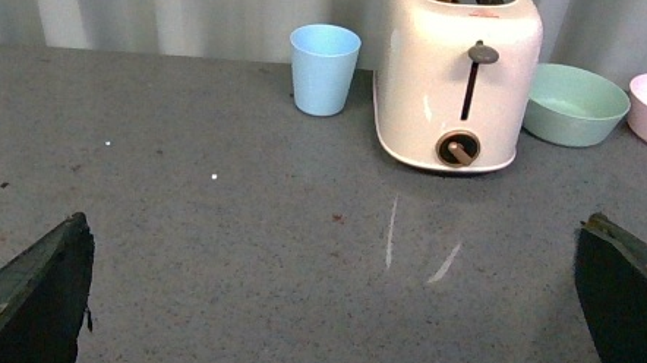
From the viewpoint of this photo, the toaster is 0.504 metres away.
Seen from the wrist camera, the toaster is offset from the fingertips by 0.142 metres right.
